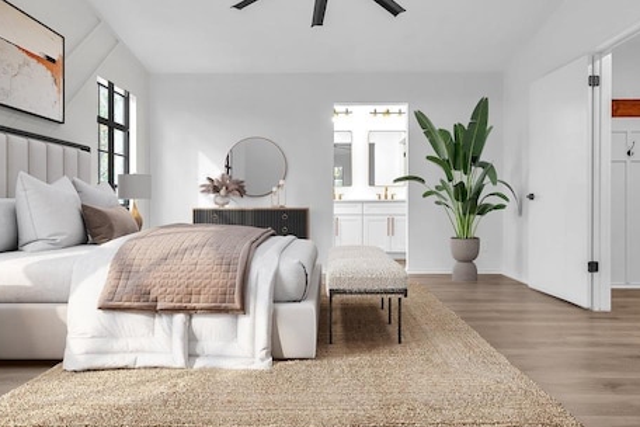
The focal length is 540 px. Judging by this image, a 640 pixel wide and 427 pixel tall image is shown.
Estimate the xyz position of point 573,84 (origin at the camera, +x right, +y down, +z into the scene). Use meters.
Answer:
(2.02, -1.03, 4.26)

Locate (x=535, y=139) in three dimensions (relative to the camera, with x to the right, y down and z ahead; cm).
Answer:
(199, -68, 496)

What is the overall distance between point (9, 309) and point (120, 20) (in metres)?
3.27

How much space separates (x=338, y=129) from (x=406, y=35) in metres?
2.78

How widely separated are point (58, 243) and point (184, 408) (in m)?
1.58

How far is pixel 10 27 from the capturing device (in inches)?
134

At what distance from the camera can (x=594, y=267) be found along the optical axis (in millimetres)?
4036

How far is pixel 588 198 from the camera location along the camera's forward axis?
13.4 feet

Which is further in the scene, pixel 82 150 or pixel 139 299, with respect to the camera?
pixel 82 150

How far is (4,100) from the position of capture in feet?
11.1

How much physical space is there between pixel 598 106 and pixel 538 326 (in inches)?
71.2

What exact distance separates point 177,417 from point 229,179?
4383mm

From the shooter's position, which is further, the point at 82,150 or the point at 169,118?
the point at 169,118

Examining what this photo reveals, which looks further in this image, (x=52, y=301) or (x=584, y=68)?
(x=584, y=68)

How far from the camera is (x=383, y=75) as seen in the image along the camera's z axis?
607cm

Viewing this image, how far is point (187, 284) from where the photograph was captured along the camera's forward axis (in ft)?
7.98

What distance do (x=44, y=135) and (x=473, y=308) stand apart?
3.42 metres

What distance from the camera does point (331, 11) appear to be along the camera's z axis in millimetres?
4865

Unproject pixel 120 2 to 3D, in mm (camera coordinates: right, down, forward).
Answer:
(-1735, -1833, 4611)

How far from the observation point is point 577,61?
13.8 ft

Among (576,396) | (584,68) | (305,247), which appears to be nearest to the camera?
(576,396)

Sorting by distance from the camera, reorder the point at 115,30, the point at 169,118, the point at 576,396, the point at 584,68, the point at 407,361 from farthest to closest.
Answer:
1. the point at 169,118
2. the point at 115,30
3. the point at 584,68
4. the point at 407,361
5. the point at 576,396

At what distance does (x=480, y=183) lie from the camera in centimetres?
543
